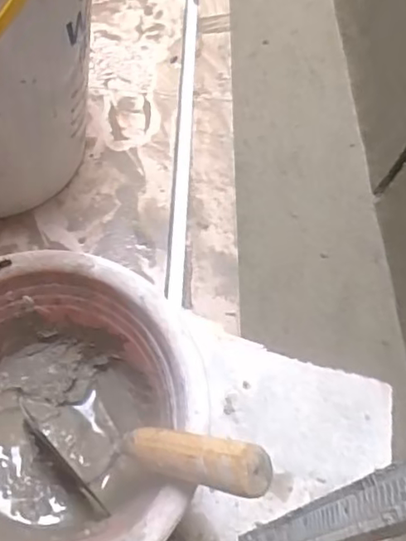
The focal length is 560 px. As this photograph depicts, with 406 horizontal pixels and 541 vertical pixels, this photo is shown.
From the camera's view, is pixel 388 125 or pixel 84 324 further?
pixel 388 125

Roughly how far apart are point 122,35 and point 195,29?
122 mm

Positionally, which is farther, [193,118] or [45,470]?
[193,118]

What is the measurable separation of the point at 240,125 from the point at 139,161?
195 mm

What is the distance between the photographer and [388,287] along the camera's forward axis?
768 millimetres

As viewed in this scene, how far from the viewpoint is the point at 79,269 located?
1.612 ft

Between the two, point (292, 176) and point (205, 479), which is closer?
point (205, 479)

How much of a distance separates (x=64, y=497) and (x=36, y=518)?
0.03 metres

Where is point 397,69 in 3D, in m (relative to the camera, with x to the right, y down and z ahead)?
(0.276, -0.292, 0.825)

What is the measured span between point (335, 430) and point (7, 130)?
0.44 metres

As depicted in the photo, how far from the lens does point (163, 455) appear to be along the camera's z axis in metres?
0.41

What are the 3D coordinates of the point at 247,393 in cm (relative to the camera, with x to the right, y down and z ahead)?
(4.2, 12.0, 59.7)

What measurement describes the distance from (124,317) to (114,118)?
1.255ft

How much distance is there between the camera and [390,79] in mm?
838

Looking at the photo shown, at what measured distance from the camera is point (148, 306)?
1.602 feet

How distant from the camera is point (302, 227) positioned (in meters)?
0.80

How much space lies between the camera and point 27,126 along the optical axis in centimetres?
55.9

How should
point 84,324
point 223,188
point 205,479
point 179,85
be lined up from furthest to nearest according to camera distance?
point 179,85, point 223,188, point 84,324, point 205,479

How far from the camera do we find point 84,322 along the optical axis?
54.4 cm

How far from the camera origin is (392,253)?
0.78 metres

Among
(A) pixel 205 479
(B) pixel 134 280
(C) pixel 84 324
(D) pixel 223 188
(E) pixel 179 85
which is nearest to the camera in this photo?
(A) pixel 205 479

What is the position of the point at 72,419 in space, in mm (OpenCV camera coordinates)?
(-132, 146, 569)

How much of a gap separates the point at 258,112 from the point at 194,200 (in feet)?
0.75
